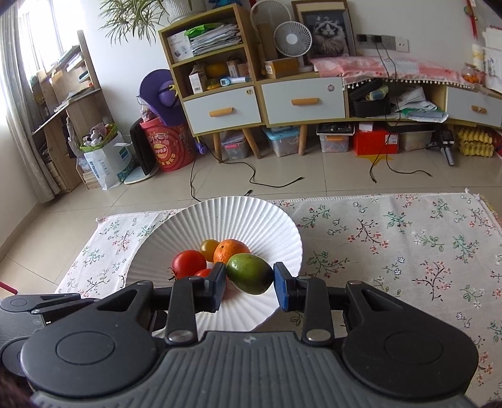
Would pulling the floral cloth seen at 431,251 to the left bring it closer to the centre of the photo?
yes
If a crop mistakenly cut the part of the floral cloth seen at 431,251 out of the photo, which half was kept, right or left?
left
